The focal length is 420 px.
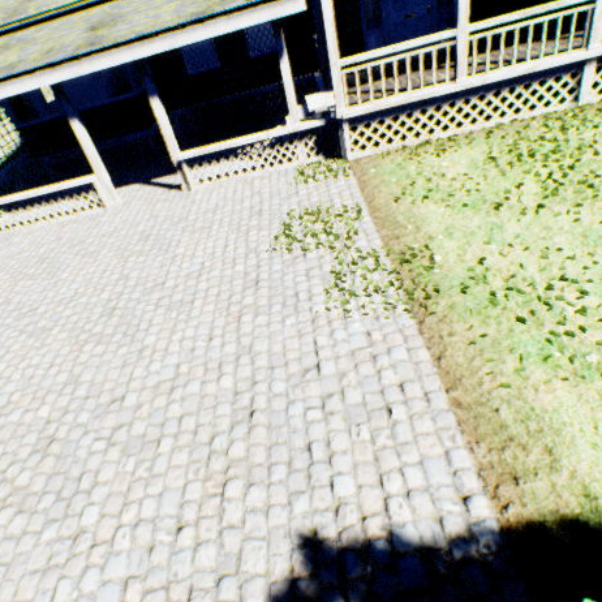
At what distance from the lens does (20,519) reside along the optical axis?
4.12 meters

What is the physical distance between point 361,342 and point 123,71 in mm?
22672

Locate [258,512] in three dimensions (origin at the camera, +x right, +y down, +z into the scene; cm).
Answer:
(-40, 190, 379)

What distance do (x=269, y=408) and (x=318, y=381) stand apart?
25.4 inches

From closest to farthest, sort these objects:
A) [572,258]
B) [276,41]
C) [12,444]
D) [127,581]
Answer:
[127,581], [12,444], [572,258], [276,41]

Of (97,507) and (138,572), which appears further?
(97,507)

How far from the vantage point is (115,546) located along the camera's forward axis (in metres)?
3.76

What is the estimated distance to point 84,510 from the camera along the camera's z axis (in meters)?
4.09

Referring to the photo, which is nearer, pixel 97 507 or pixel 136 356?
pixel 97 507

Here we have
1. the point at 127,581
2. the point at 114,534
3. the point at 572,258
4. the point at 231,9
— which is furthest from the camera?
the point at 231,9

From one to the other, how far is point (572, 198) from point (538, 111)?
12.6ft

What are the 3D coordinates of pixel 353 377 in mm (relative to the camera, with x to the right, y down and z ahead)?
(569, 848, 4791)

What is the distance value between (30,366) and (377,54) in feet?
28.1

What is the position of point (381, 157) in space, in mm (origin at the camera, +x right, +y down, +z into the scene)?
(1762, -3264, 9489)

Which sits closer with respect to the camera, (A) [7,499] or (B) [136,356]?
(A) [7,499]

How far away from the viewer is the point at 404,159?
29.4 feet

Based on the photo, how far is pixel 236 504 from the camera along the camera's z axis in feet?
12.7

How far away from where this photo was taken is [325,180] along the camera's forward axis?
9122mm

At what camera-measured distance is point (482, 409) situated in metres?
4.21

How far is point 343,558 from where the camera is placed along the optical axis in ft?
11.2

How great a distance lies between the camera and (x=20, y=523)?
13.4ft

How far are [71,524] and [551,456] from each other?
447cm

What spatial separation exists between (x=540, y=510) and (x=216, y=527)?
104 inches
